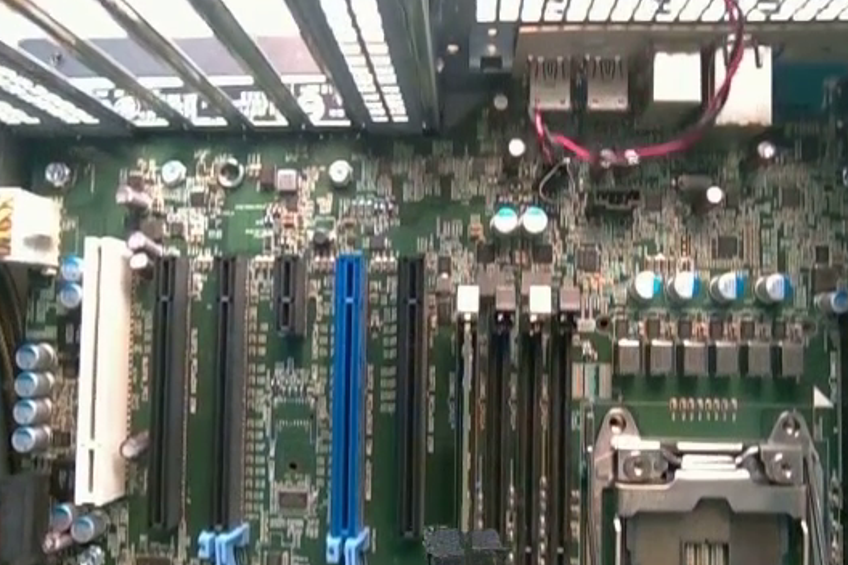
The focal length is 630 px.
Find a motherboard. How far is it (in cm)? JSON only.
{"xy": [362, 345], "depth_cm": 20.9}
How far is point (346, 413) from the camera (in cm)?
20.6
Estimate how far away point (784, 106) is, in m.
0.21
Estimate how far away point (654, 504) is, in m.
0.20
